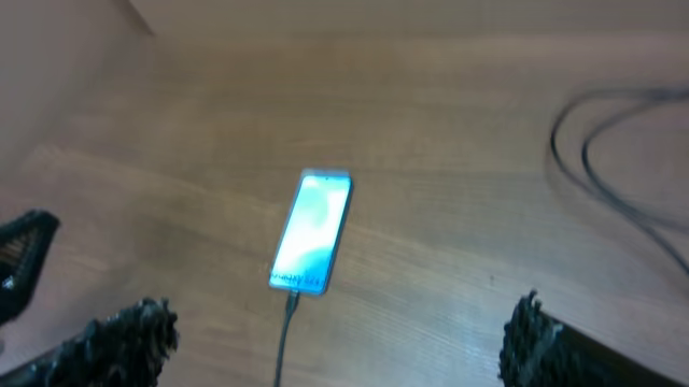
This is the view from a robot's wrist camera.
What forward advance puts the fingertips level with the phone?
=> 29.2 centimetres.
Left or right: which way must the jaws travel to line up with the phone?
=> Left.
